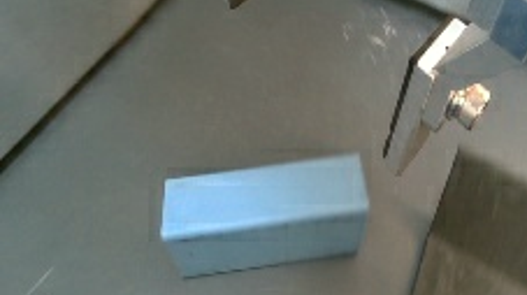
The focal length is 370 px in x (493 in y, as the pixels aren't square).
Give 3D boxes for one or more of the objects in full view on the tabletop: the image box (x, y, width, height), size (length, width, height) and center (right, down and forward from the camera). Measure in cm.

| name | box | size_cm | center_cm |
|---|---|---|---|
| blue rectangular block | [160, 156, 209, 120] | [9.8, 2.5, 4.0] | [0.2, 2.8, 19.7] |

